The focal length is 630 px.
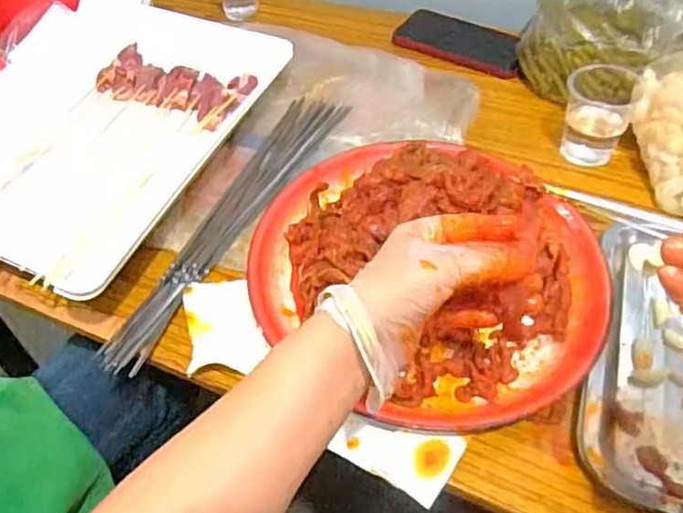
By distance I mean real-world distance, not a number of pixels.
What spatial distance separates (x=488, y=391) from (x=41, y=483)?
0.40 metres

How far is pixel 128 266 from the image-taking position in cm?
57.7

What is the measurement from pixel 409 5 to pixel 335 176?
0.39 meters

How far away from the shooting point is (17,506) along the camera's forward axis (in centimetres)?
55.0

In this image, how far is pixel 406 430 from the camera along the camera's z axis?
1.550 ft

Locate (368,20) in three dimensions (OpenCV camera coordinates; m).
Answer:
(0.035, -0.321, 0.848)

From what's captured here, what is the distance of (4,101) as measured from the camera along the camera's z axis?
2.075 ft

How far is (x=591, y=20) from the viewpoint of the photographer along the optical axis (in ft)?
2.14

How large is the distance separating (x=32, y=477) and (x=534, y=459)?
42.9 centimetres

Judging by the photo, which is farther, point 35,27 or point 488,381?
point 35,27

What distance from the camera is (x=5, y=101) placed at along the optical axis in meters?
0.63

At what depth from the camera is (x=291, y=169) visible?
2.100 ft

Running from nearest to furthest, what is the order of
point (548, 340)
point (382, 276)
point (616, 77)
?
1. point (382, 276)
2. point (548, 340)
3. point (616, 77)

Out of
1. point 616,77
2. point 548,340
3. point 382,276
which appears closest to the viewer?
point 382,276

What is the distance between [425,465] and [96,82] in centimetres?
55.1

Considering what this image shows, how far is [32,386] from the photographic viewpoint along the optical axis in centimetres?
60.1

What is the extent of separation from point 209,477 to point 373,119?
473 millimetres

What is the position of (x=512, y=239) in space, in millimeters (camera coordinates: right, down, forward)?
(105, -11, 402)

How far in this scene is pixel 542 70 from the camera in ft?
2.32

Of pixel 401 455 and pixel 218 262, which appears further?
pixel 218 262

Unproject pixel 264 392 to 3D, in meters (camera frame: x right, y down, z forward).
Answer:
(-0.040, 0.069, 0.324)

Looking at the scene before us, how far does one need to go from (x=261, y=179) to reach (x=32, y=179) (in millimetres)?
231

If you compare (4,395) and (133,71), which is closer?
(4,395)
